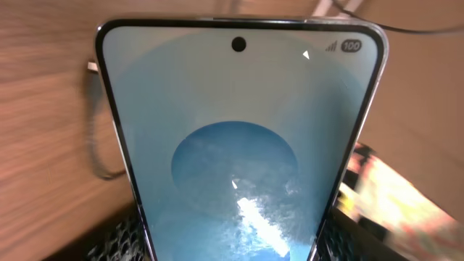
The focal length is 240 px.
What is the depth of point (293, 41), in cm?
5.7
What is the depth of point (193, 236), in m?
0.09
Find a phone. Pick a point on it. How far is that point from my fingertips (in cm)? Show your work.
Where the fingertips would meet: pixel (230, 214), depth ≈ 9.5 cm
Phone: pixel (241, 93), depth ≈ 6.3 cm
Ahead = object depth − fingertip depth = 6.3 − 9.5 = -3.2 cm
Right of the fingertips ≈ 0.3 cm
Down from the fingertips ≈ -4.4 cm
Total distance = √(ahead² + right² + down²) = √((-3.2)² + 0.3² + (-4.4)²) = 5.4 cm
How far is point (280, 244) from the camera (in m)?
0.09
